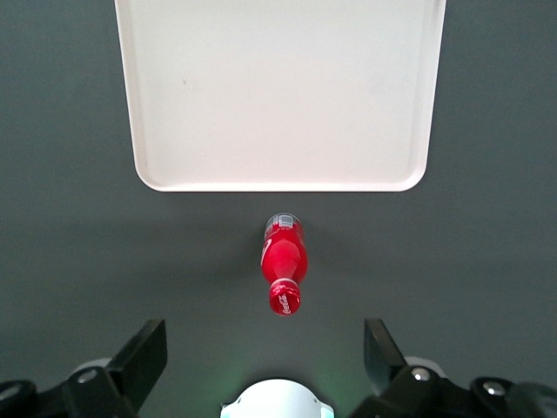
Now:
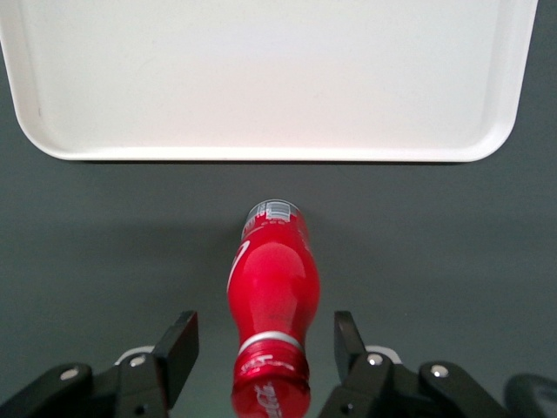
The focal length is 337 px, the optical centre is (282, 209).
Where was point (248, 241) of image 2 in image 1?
[270, 239]
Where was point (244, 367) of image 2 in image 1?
[274, 290]
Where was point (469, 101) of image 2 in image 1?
[399, 155]
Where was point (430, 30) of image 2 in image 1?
[374, 115]
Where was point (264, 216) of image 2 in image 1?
[277, 224]
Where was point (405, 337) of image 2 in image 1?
[365, 299]
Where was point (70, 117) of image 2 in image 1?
[163, 166]
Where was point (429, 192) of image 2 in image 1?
[377, 209]
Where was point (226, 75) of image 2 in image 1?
[255, 142]
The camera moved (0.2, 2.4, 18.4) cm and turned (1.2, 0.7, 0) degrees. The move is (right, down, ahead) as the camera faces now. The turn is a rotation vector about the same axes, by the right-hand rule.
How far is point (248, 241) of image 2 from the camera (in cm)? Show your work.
Same point in image 1: (270, 239)
Lens distortion: small
Corrected for the turn = (270, 239) rotated by (-1.2, -0.7, 0) degrees = (266, 246)
Disparity in x = 266 - 248 = 18 px
Pixels from centre = 266 - 282 = -16 px
Depth = (focal length × move right - pixels from centre × move ahead) / disparity = (337 × 0.2 - (-16) × 18.4) / 18 = (67.4 - (-294.4)) / 18 = 361.8 / 18 = 20.1 cm
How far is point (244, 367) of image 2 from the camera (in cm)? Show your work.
Same point in image 1: (274, 290)
Lens distortion: small
Corrected for the turn = (274, 290) rotated by (-1.2, -0.7, 0) degrees = (270, 298)
Disparity in y = 298 - 367 = -69 px
Pixels from centre = 298 - 209 = 89 px
Depth = (focal length × move down - pixels from centre × move ahead) / disparity = (337 × 2.4 - 89 × 18.4) / (-69) = (808.8 - 1637.6) / (-69) = -828.8 / (-69) = 12.0 cm
